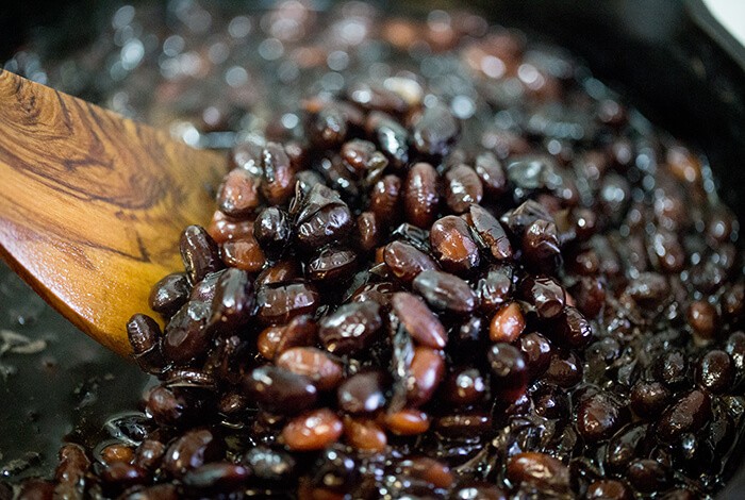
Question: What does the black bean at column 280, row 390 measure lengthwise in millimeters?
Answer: My estimate is 13 millimeters.

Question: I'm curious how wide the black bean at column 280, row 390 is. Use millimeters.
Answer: It measures about 8 millimeters.

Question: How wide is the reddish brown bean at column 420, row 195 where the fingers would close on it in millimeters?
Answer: 7 millimeters

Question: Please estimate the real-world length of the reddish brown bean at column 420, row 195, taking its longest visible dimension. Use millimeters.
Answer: My estimate is 13 millimeters.

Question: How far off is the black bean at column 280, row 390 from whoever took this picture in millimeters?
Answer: Estimated at 178 millimeters.

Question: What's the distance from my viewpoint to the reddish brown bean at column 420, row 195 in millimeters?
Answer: Roughly 207 millimeters from the viewpoint.

